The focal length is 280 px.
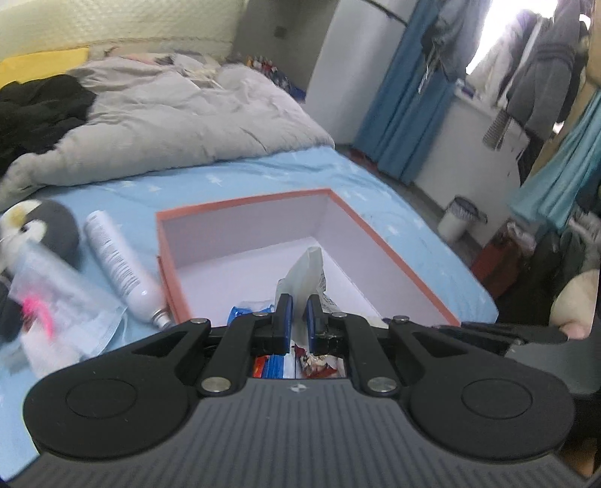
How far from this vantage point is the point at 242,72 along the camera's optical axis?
1.068m

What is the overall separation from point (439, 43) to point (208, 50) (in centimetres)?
139.0

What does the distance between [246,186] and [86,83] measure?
68.3cm

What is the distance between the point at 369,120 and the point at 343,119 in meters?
0.264

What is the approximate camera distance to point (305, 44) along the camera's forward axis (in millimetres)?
1601

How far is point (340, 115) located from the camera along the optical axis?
205.0 centimetres

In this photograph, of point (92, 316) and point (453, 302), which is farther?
point (453, 302)

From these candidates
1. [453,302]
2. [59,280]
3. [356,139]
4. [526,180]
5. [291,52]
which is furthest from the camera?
[356,139]

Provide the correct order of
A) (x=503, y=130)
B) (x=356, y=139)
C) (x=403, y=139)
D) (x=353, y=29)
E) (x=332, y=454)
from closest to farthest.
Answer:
(x=332, y=454)
(x=503, y=130)
(x=353, y=29)
(x=403, y=139)
(x=356, y=139)

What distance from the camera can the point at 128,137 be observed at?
1.610 feet

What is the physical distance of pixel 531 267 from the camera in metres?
1.106

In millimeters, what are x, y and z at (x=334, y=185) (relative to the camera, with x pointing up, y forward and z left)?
(138, 759, -97)

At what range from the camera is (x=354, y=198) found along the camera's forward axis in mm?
734

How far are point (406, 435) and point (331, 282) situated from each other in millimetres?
453

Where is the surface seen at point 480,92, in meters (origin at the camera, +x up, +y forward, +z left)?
(0.764, 1.122, -0.967)

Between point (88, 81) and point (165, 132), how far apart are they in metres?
0.489

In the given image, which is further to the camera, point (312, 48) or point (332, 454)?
point (312, 48)

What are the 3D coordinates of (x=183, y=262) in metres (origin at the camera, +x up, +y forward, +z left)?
(-0.043, 0.418, 0.182)

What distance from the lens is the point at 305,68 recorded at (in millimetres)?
1674

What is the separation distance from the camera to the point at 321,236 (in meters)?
0.546

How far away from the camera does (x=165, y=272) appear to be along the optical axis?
34.5 cm

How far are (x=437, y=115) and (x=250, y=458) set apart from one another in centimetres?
227.3
